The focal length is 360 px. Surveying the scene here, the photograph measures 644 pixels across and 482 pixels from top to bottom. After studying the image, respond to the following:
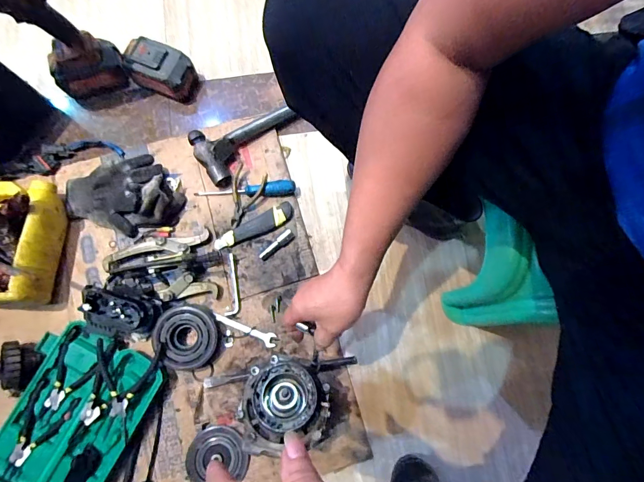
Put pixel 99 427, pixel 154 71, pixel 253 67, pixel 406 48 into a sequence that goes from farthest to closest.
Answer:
pixel 253 67, pixel 154 71, pixel 99 427, pixel 406 48

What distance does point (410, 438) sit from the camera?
0.65 meters

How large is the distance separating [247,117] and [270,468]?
0.68 meters

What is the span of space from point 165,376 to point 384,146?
0.58 m

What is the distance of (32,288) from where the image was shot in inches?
24.28

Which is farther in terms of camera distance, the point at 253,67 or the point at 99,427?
the point at 253,67

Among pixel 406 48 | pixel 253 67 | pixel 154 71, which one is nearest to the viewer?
pixel 406 48

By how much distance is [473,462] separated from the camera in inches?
25.06

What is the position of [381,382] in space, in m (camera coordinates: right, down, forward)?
(0.110, 0.261, 0.666)

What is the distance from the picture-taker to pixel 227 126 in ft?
2.50

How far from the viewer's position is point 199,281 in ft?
2.26

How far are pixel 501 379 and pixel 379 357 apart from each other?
0.22m

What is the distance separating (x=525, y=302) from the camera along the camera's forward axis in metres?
0.52

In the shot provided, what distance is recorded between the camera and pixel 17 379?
632 millimetres

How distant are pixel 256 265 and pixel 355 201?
39.4 centimetres

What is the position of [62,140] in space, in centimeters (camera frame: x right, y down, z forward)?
(-54.9, -21.3, 77.1)

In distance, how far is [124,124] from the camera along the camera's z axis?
774 mm

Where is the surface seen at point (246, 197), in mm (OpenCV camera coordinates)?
(-150, -86, 725)

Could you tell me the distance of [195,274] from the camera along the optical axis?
68.8 cm

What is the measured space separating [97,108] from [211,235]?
1.310 ft

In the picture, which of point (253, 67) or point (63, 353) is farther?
point (253, 67)

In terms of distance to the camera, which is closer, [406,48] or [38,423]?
[406,48]

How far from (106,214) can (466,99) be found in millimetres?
685
